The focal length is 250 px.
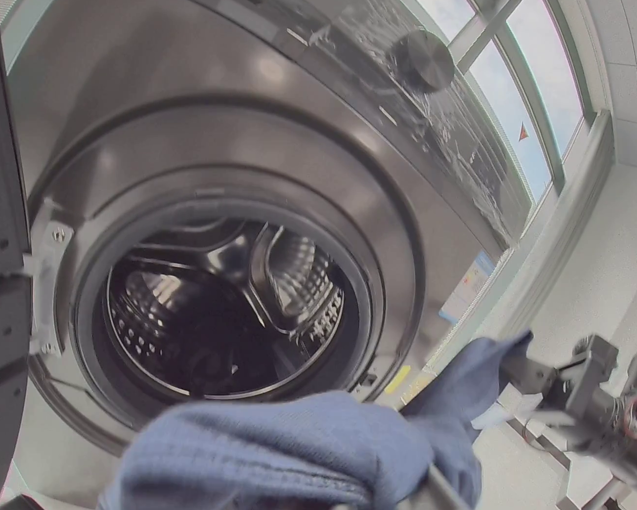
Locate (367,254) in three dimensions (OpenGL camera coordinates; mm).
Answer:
(50, 1, -254)

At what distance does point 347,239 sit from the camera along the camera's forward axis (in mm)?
238

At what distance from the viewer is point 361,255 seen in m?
0.250

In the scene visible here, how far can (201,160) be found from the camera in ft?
0.588

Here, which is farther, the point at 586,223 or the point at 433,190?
the point at 586,223

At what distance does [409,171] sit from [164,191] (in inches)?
8.08

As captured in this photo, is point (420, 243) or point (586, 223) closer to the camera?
point (420, 243)

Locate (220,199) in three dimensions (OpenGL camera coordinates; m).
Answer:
(-0.074, 0.042, -0.189)

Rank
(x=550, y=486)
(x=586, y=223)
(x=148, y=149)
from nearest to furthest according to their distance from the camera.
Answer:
(x=148, y=149), (x=550, y=486), (x=586, y=223)

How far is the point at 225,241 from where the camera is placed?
0.475 metres

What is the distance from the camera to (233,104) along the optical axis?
16.9 cm

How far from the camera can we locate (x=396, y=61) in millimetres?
178

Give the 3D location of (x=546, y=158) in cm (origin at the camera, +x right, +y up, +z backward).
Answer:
(167.0, 81.8, -141.2)

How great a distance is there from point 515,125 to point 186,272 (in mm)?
1830

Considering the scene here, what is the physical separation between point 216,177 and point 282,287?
1.350ft

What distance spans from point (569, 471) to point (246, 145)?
2675 mm

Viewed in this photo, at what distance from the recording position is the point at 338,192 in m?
0.221

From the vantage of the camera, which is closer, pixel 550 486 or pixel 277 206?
pixel 277 206

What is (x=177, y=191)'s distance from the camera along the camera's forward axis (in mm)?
180

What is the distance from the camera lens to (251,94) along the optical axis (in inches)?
6.65

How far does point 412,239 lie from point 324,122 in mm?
146

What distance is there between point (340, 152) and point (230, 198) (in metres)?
0.095

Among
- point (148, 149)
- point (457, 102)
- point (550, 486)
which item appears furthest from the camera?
point (550, 486)
